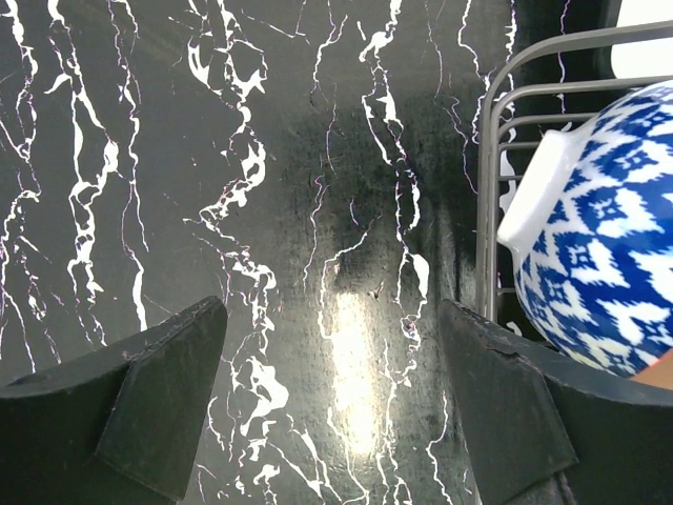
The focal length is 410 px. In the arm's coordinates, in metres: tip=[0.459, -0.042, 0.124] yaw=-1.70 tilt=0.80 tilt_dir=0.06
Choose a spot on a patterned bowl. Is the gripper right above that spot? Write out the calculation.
Patterned bowl: at (585, 228)
Spot straight below the gripper: (366, 272)
Error right in the image ≈ 0.079 m
Error up in the image ≈ 0.030 m
Image right, in the arm's axes = (cos(yaw), sin(yaw)) = (cos(-1.70), sin(-1.70)) = (-0.129, -0.992)
Image up, in the arm's axes = (-sin(yaw), cos(yaw)) = (0.992, -0.129)
Move = error right × image right + error up × image up = 0.079 × (-0.129, -0.992) + 0.030 × (0.992, -0.129) = (0.020, -0.082) m
Target = tip + move = (0.459, -0.042) + (0.020, -0.082) = (0.479, -0.124) m
Distance to move = √(0.020² + (-0.082)²) = 0.084 m
Lined up (within 0.02 m)? 0.084 ≥ 0.02, so no
